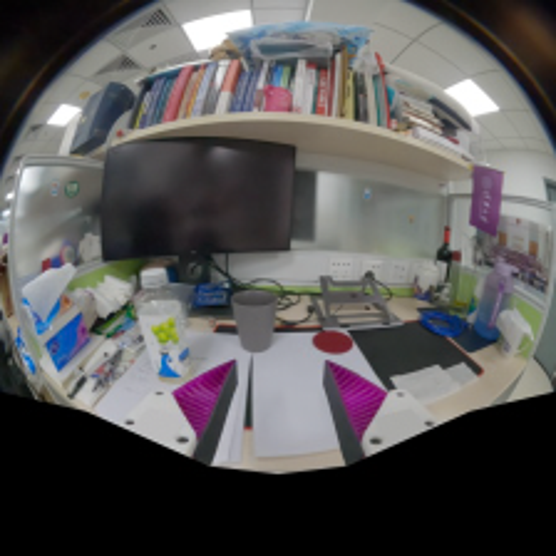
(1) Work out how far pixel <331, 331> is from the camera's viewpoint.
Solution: 0.478 m
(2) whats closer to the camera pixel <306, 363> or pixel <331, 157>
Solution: pixel <306, 363>
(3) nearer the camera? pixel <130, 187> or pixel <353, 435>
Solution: pixel <353, 435>
